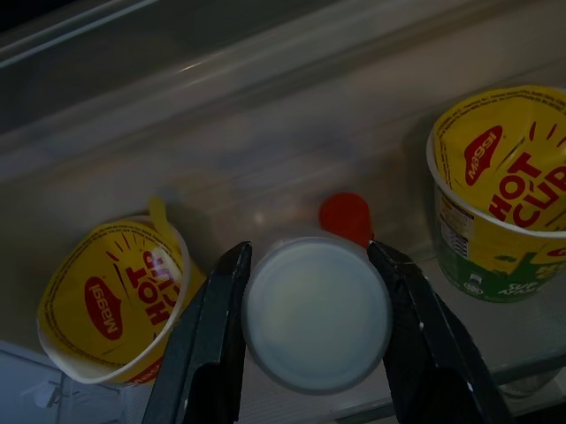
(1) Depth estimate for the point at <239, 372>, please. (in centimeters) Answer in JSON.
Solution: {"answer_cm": 8.3}
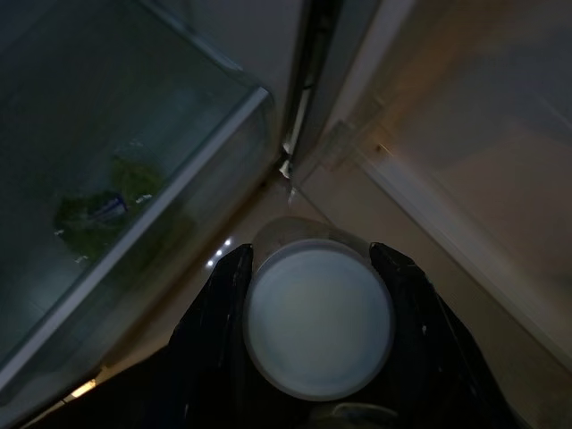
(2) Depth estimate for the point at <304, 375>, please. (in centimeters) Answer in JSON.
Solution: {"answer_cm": 8.2}
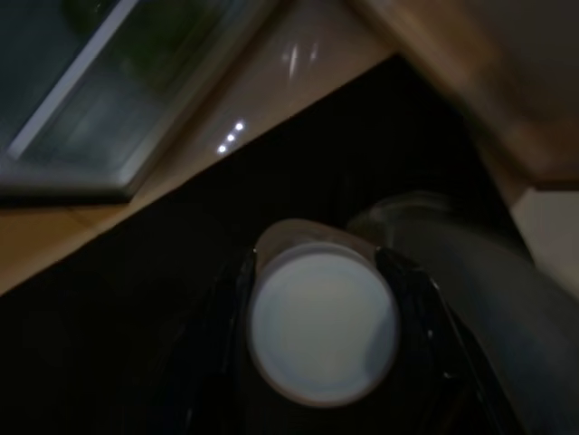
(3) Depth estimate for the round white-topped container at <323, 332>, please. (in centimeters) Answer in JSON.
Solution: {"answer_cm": 8.2}
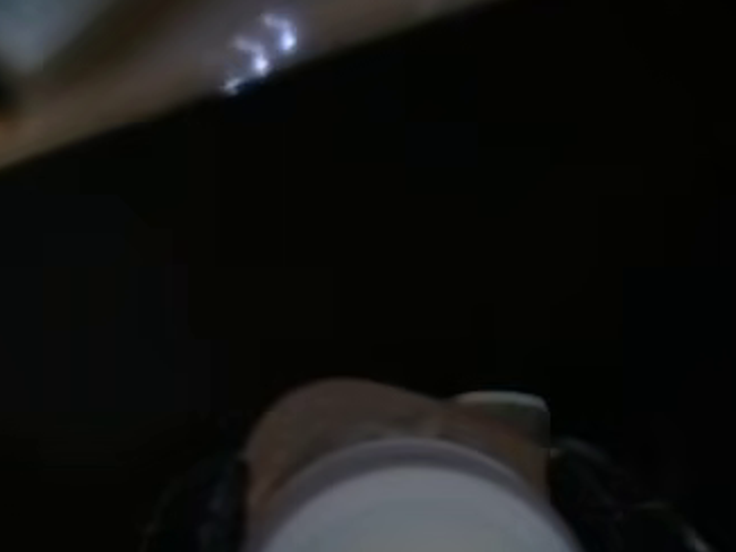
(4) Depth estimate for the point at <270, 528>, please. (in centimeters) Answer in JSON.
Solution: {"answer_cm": 8.3}
